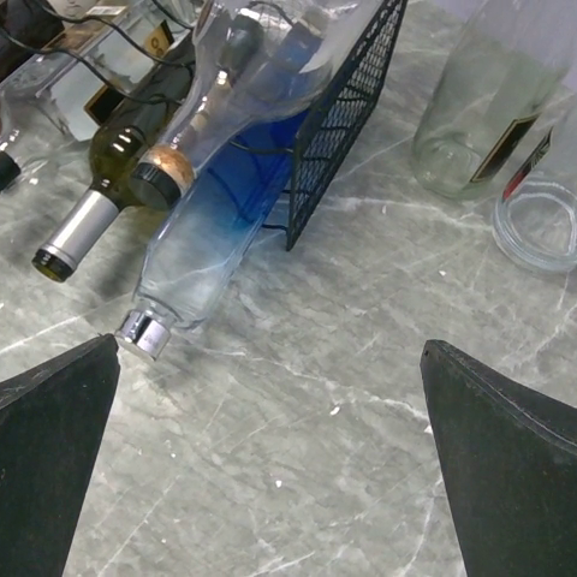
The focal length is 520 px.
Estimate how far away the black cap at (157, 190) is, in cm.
26.5
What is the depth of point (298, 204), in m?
0.442
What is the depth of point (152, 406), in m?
0.393
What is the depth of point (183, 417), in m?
0.391
